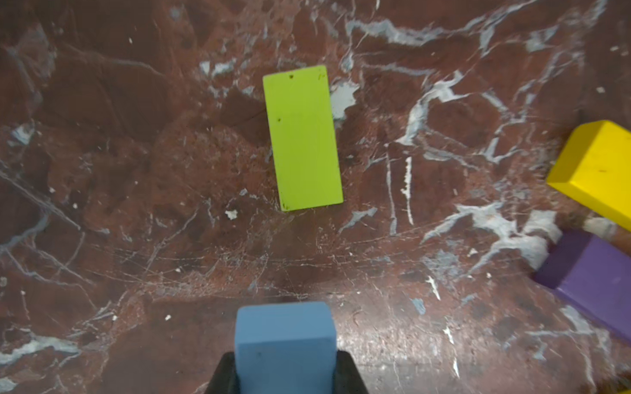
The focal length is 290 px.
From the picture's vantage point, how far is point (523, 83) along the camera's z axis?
15.3 cm

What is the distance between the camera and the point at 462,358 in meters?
0.16

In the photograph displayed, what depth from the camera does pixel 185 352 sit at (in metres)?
0.15

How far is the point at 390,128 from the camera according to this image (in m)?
0.15

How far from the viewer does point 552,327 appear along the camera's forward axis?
15.8cm

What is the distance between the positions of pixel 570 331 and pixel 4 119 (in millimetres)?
318

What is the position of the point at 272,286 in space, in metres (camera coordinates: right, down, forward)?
(-0.023, 0.044, 0.152)

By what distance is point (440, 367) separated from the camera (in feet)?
0.51

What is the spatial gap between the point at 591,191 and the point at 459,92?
70 mm

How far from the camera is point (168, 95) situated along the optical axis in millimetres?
147

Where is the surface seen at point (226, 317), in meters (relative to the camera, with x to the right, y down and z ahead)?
(-0.049, 0.061, 0.152)

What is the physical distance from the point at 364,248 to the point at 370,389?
7.1 cm

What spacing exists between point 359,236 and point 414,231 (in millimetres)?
28

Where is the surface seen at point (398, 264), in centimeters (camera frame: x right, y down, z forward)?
(4.2, 3.3, 15.4)

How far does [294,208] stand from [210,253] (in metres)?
0.05

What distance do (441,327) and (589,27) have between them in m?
0.15

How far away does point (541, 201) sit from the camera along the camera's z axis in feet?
0.51

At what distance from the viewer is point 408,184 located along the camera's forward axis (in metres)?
0.15
